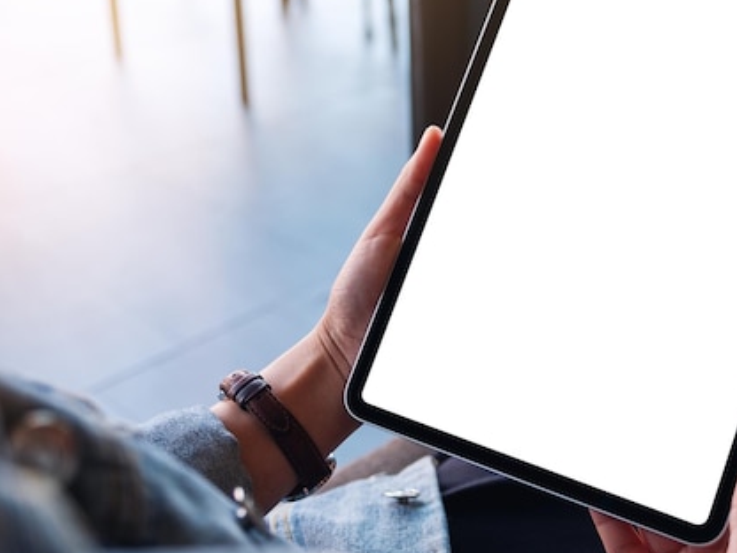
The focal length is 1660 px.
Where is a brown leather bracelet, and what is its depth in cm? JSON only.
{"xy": [280, 429], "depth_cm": 79.2}
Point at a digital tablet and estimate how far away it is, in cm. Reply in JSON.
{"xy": [622, 218], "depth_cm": 74.5}
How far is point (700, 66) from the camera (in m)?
0.746
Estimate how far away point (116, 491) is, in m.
0.471
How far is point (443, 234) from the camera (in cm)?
76.7
